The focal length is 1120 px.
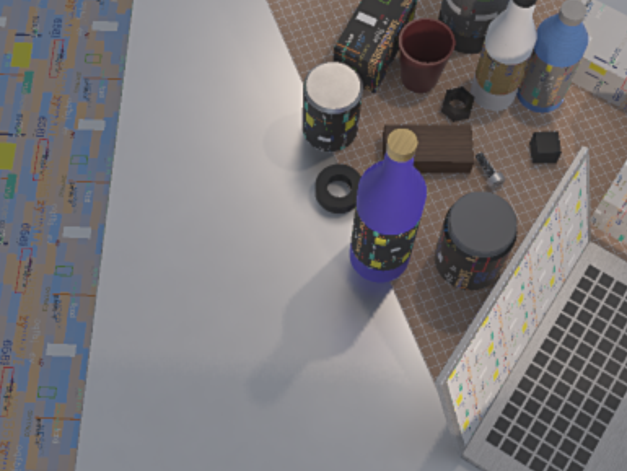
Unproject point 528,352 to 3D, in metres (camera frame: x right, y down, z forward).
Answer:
(0.257, 0.140, 1.345)

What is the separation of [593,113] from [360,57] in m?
0.324

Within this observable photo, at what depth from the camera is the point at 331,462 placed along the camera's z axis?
4.267 feet

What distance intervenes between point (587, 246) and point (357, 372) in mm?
330

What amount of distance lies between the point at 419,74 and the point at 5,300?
1.006 m

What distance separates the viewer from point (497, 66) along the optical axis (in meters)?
1.393

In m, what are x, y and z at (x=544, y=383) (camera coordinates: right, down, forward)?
(0.273, 0.175, 1.329)

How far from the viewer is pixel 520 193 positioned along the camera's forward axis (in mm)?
1442

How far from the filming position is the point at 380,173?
118.8 cm

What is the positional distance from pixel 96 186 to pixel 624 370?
1.176 metres

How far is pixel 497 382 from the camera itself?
129.8cm

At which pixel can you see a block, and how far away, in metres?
[438,147], 1.427 metres

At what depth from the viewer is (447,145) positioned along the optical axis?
4.685 ft

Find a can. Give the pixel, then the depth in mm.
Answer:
[331, 106], 1359 mm

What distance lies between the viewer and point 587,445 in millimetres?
1301

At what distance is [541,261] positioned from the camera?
125.7 cm

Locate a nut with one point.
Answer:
[460, 96]
